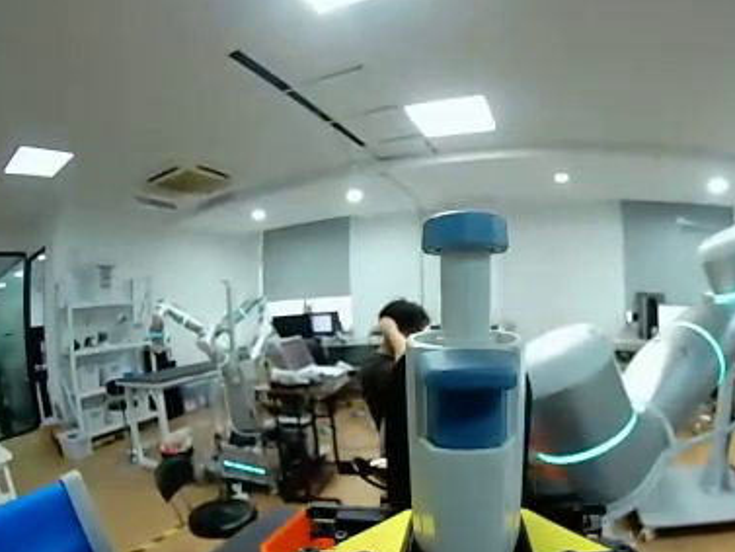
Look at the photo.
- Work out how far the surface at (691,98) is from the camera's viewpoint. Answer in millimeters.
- Roughly 2046 millimeters from the viewpoint.
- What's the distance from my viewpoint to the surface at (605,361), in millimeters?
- Depth: 298 millimeters.
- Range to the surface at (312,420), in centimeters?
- Depth: 291 centimeters.
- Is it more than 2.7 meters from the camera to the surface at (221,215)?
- Yes
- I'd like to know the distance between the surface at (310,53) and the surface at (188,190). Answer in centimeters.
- Estimated: 270 centimeters.
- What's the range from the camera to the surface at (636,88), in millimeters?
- I'd say 2156 millimeters.
